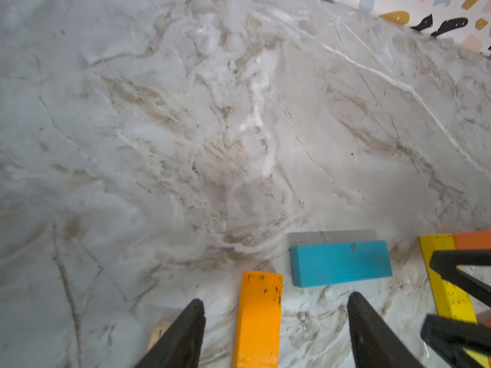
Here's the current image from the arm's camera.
**How far forward is the yellow plank at [452, 299], measured from the fingertips along where the gripper points?**
Around 6.8 cm.

**How much reach is still needed along the approach axis to get level with the orange block at [260, 297]?**
Around 3.6 cm.

**The yellow plank at [452, 299]: left or right of the hand?**
Right.

